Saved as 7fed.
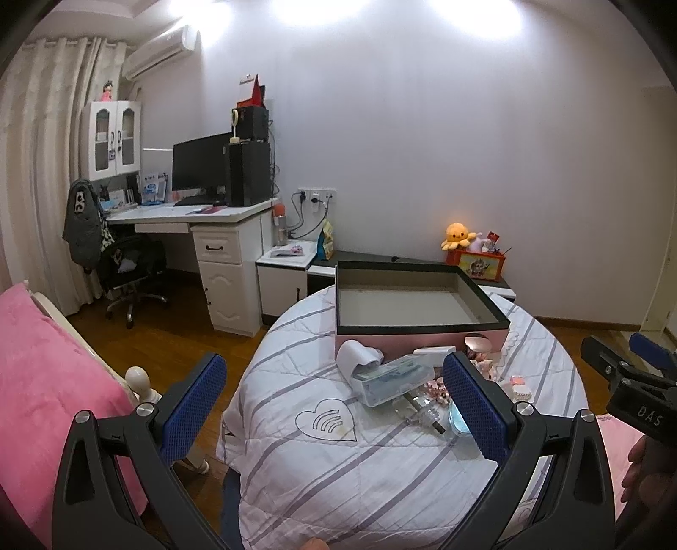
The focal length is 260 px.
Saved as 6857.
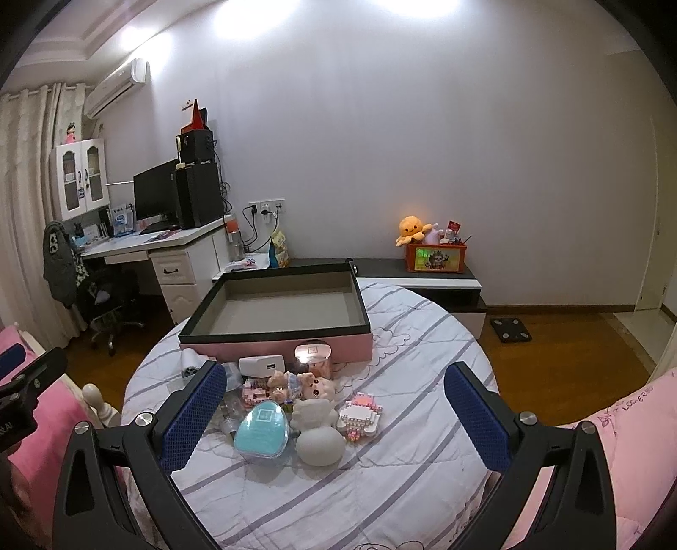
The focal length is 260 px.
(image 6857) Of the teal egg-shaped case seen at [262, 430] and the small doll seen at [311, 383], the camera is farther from the small doll.
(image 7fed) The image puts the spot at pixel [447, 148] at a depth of 1.3 m.
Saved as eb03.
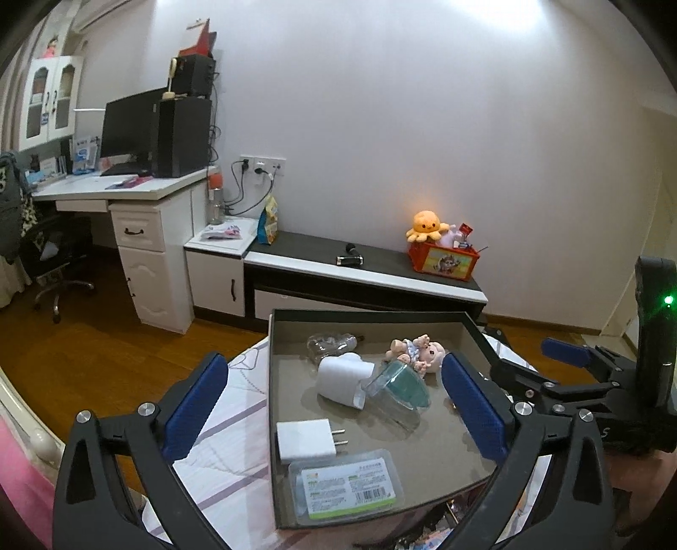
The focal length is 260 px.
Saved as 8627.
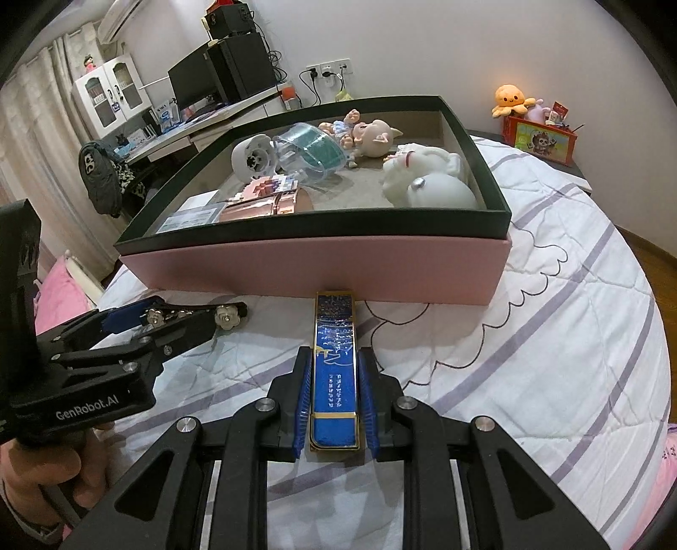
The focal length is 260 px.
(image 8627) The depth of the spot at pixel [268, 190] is 0.2 m.
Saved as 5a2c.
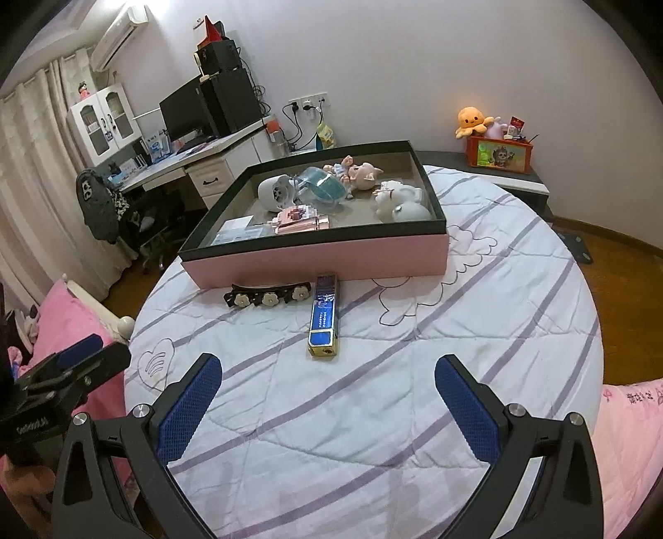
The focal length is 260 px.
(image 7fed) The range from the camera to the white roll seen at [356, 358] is 0.3 m.
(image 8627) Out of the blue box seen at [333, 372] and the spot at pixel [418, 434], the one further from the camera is the blue box seen at [333, 372].
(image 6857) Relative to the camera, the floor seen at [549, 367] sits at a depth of 1.1 m.
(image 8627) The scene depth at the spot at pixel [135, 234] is 0.2 m.
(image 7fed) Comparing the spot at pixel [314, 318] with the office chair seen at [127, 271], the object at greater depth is the office chair seen at [127, 271].
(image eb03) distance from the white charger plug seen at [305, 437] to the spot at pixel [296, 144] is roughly 1.2 m
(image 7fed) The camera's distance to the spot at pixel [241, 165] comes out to 1.2 m.
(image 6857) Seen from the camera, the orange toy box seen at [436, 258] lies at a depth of 1.3 m.
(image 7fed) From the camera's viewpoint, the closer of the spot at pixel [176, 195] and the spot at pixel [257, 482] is the spot at pixel [257, 482].
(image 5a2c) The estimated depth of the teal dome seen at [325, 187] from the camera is 0.3 m.
